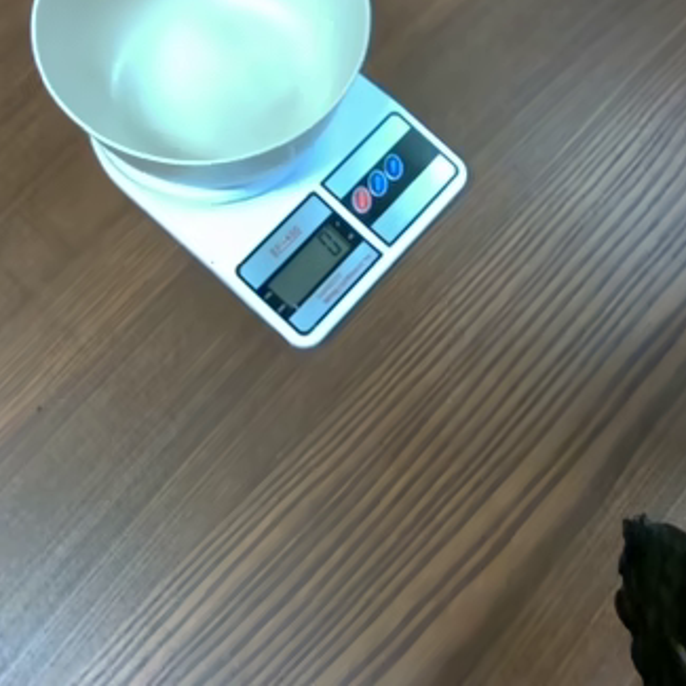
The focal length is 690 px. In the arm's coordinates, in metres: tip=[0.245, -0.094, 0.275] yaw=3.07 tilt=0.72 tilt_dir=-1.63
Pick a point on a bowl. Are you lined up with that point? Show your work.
Bowl: at (201, 41)
Spot straight below the gripper: (316, 509)
Error right in the image ≈ -0.070 m
Error up in the image ≈ 0.264 m
Image right, in the arm's axes = (cos(yaw), sin(yaw)) = (cos(3.07), sin(3.07)) = (-0.997, 0.072)
Image up, in the arm's axes = (-sin(yaw), cos(yaw)) = (-0.072, -0.997)
Move = error right * image right + error up * image up = -0.070 * (-0.997, 0.072) + 0.264 * (-0.072, -0.997) = (0.051, -0.268) m
Target = tip + move = (0.245, -0.094) + (0.051, -0.268) = (0.296, -0.362) m
Length of the move = sqrt(0.051^2 + (-0.268)^2) = 0.273 m
Lined up (within 0.02 m)? 0.273 >= 0.02, so no
